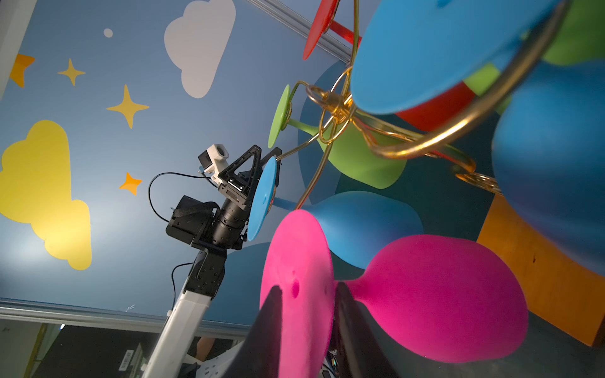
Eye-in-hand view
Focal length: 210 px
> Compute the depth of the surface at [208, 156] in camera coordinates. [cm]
The camera is 41.1 centimeters from the surface at [208, 156].
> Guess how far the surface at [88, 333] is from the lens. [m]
Its depth is about 0.713 meters.
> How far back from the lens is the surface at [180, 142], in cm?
The depth is 66.2 centimeters.
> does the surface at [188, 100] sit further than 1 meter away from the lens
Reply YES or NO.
NO.
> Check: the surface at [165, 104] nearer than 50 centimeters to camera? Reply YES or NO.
NO.
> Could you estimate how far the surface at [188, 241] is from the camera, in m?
It's roughly 0.391 meters from the lens.
